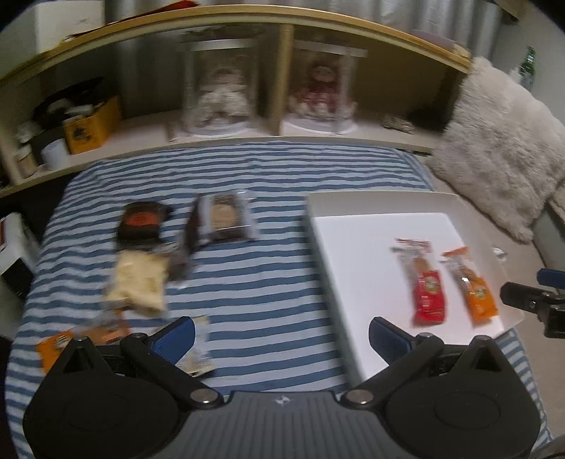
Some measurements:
**Please tell me the depth of the point at (230, 165) as seen from the camera. Round it.**
46 cm

**Please tell me the depth of the point at (433, 126) as seen from the camera. Round it.**
74 cm

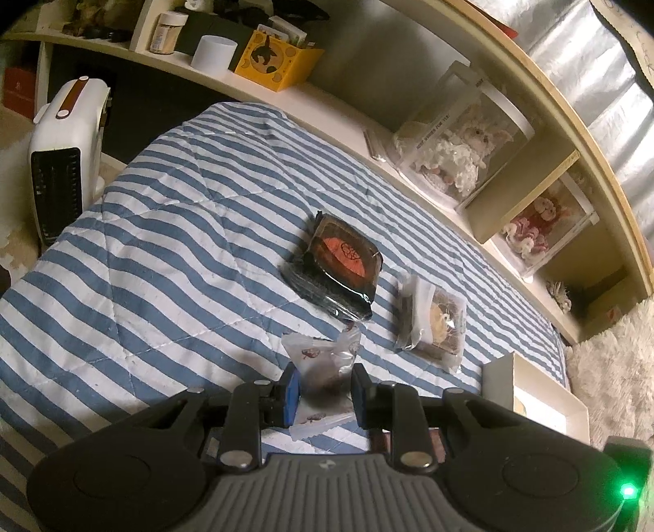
**Please tell me the depth of the point at (455, 124) as seen from the camera. Round it.**
39 cm

**Please tell me the depth of the point at (253, 355) as seen from the camera. Round it.**
20 cm

